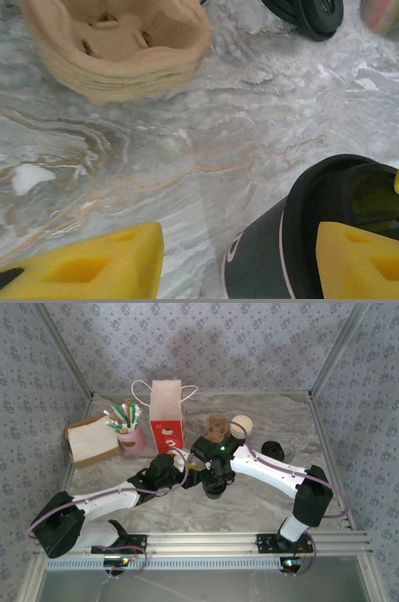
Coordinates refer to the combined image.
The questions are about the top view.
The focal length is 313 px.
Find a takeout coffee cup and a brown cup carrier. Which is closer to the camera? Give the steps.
Takeout coffee cup: pixel (279, 265), depth ≈ 12.6 cm
Brown cup carrier: pixel (112, 35), depth ≈ 23.1 cm
Comparison: 12.6 < 23.1
Closer: takeout coffee cup
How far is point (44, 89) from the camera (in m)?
0.218
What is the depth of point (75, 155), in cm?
20.5
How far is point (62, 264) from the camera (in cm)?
6.8
